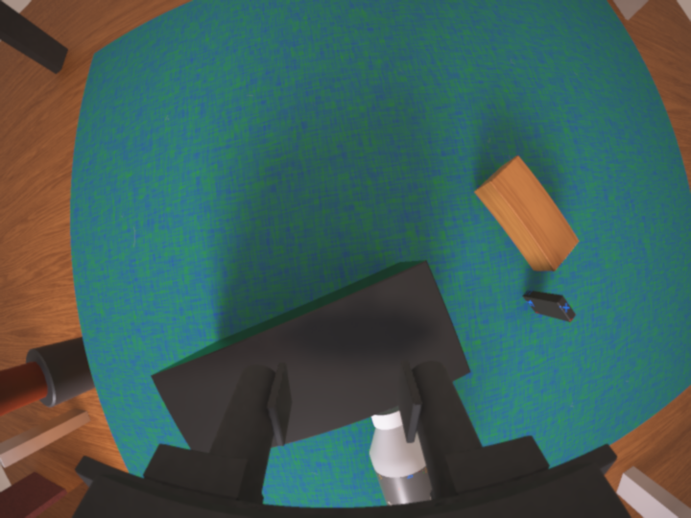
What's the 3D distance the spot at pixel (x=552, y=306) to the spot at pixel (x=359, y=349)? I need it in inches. 6.4 inches
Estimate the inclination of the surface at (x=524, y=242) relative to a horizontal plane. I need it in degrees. 90°
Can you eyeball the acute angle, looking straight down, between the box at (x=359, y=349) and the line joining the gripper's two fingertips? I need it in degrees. 23°
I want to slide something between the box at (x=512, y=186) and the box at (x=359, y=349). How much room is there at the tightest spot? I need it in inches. 3.6 inches
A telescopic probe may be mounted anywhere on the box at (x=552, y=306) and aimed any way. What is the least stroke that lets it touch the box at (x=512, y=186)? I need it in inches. 0.7 inches
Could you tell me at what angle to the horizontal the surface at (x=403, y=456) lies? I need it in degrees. 26°
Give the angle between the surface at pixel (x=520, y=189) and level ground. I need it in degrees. 0°
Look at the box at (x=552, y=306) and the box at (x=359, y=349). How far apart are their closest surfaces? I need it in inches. 3.7 inches
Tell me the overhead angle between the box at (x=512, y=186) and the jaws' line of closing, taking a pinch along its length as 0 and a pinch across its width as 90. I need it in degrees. 50°
